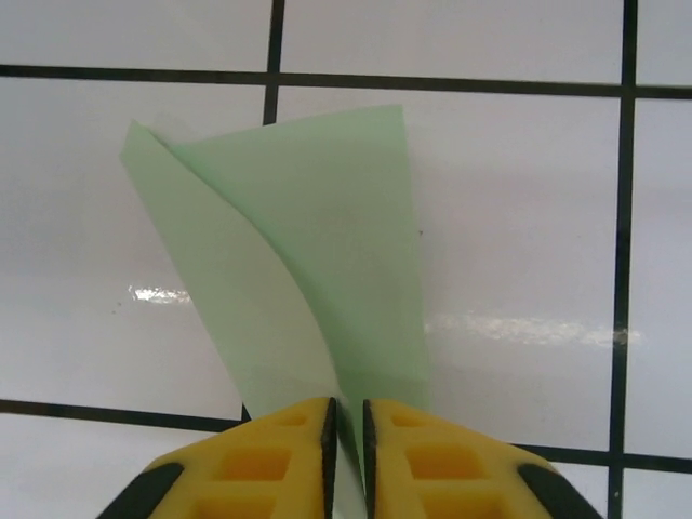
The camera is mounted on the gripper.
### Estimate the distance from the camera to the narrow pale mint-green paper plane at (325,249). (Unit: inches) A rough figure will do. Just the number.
5

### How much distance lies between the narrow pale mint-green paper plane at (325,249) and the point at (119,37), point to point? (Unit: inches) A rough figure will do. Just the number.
4

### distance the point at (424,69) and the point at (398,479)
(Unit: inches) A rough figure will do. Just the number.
4

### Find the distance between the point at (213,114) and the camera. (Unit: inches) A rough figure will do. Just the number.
5

